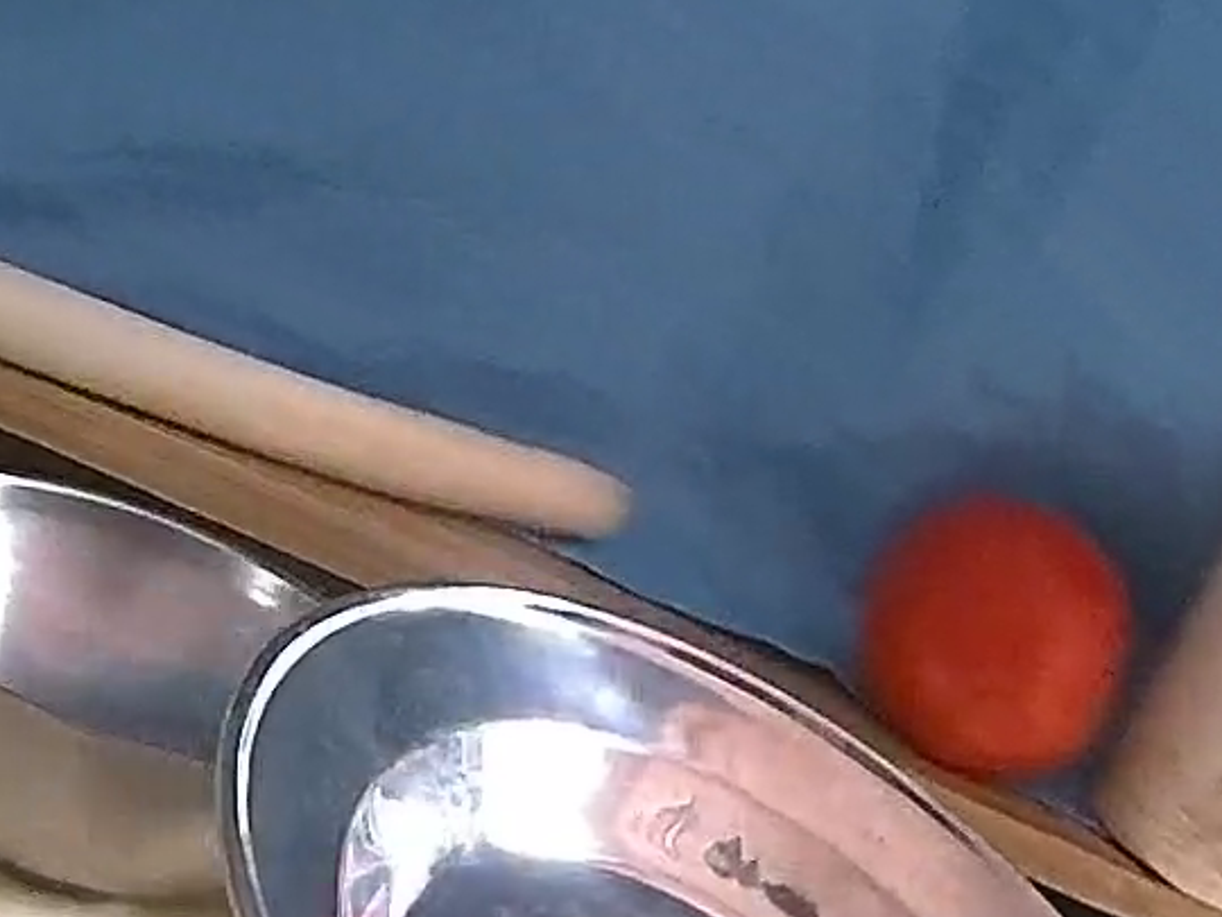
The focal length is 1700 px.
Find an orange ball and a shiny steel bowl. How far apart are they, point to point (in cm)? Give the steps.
Orange ball: at (999, 614), depth ~ 40.0 cm
Shiny steel bowl: at (69, 727), depth ~ 29.1 cm
Gap across the image ~ 20.6 cm
Depth gap = 40.0 - 29.1 = 10.9 cm
Distance = sqrt(gap across the image**2 + depth gap**2) = sqrt(20.6**2 + 10.9**2) = 23.3 cm
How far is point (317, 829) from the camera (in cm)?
19.3
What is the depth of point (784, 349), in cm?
44.2
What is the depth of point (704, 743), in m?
0.232
